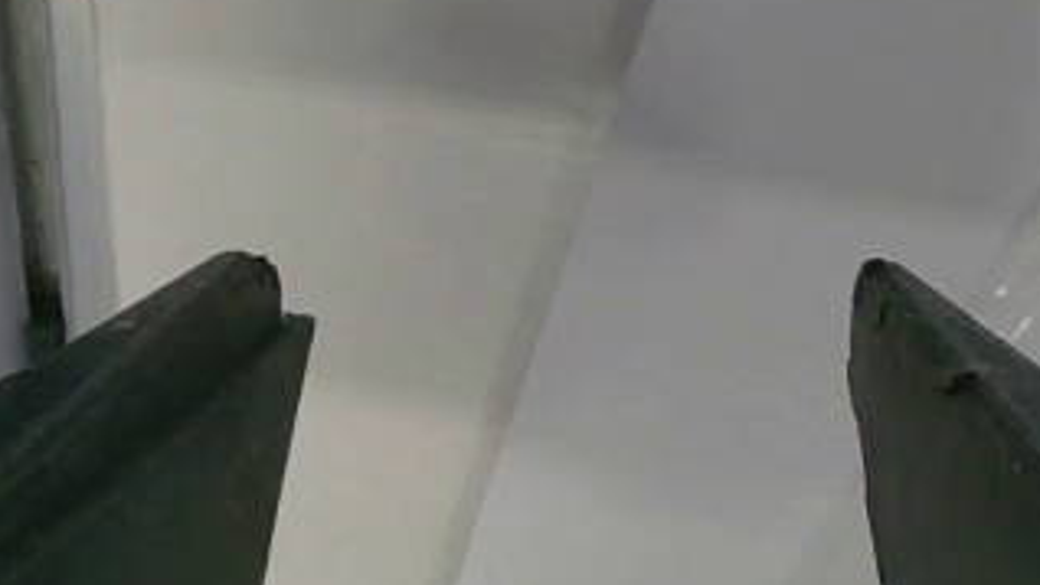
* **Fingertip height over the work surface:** 34 mm
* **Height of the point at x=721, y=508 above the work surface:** 0 mm
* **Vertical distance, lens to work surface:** 157 mm
